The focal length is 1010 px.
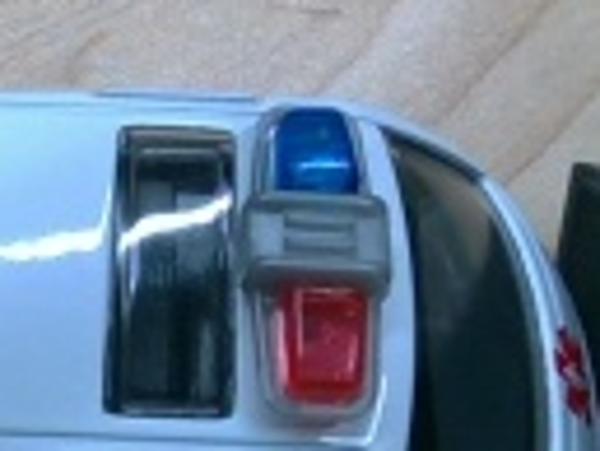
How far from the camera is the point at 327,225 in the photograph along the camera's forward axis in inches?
3.10

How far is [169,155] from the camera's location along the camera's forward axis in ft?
0.29

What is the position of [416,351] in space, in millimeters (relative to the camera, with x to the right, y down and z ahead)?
(9, 11, 86)

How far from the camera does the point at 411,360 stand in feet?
0.27

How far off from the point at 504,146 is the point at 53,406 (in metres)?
0.07

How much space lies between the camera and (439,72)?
0.414ft

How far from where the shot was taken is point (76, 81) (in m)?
0.12

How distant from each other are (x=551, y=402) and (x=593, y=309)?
13mm

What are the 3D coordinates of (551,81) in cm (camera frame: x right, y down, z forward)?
(3.0, -1.7, 12.8)

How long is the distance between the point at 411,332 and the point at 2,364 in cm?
3.3

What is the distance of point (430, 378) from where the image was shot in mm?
85

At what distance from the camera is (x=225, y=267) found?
0.08m

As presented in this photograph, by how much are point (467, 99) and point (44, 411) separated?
0.07m

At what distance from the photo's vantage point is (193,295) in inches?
3.23

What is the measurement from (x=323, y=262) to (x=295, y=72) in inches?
2.03

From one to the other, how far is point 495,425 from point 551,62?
0.06 m

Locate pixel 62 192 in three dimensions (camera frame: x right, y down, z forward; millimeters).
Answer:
(-20, -3, 84)

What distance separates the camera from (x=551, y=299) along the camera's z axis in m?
0.09
